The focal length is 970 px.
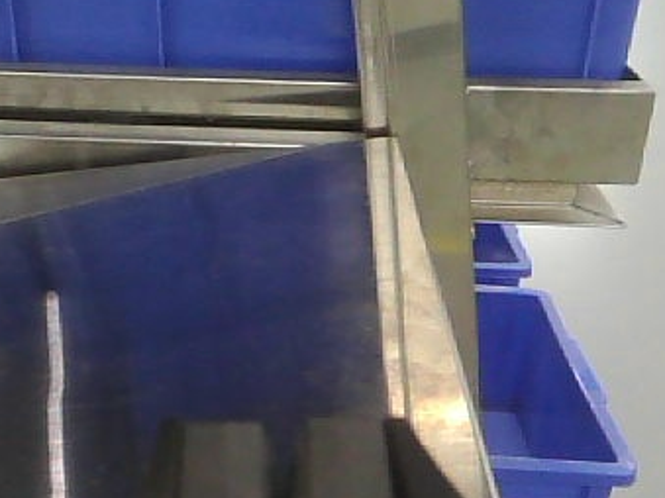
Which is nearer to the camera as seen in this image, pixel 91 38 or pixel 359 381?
pixel 359 381

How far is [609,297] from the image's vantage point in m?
2.062

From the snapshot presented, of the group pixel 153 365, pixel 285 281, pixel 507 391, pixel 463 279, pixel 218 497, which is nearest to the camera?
pixel 218 497

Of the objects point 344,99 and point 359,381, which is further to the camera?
point 344,99

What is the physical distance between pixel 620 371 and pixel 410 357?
1552mm

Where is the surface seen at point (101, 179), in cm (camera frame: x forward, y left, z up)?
(57.5, 13.8, 4.1)

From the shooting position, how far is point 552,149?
661 mm

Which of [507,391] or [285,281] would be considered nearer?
[285,281]

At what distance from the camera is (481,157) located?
0.669 meters

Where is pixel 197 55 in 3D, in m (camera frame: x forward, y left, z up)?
(0.643, 0.090, 0.129)

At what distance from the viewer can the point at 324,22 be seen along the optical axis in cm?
62.8

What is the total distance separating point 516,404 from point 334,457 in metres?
1.277

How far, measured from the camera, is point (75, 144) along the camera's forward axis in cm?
59.8

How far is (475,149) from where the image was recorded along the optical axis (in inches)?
26.07

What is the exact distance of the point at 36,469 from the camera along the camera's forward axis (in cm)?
32.4

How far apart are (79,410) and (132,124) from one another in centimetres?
30.3

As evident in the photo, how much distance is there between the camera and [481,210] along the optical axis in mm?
712

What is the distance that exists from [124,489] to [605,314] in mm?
1791

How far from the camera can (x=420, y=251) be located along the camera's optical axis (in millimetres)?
457

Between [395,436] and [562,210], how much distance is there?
0.636 m

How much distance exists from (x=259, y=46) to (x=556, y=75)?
0.652ft

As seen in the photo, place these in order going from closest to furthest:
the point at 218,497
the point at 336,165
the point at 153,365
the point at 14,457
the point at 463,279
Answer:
the point at 218,497 → the point at 14,457 → the point at 153,365 → the point at 336,165 → the point at 463,279

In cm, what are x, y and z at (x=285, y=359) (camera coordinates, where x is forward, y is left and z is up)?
(37.9, 1.8, -4.3)
